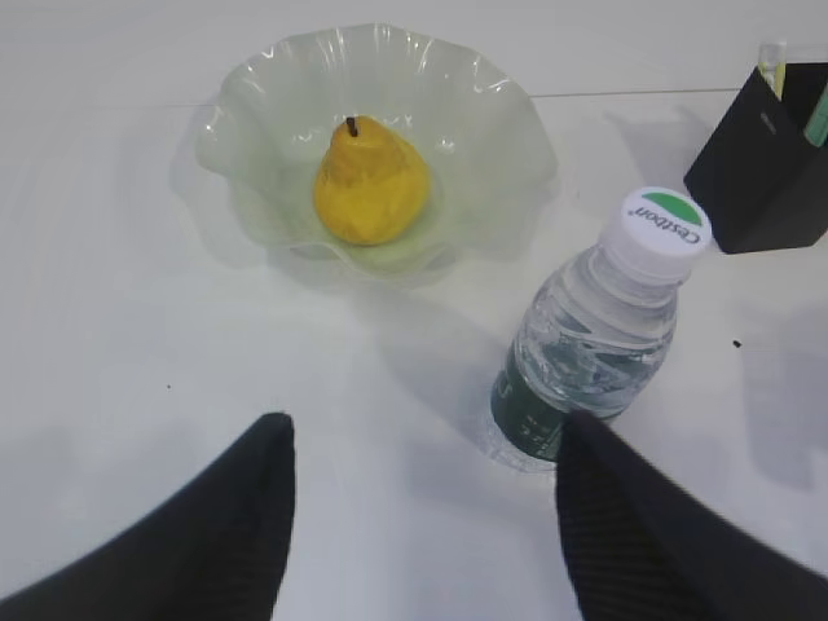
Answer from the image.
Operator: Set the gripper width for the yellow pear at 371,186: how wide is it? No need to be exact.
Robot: around 67 mm
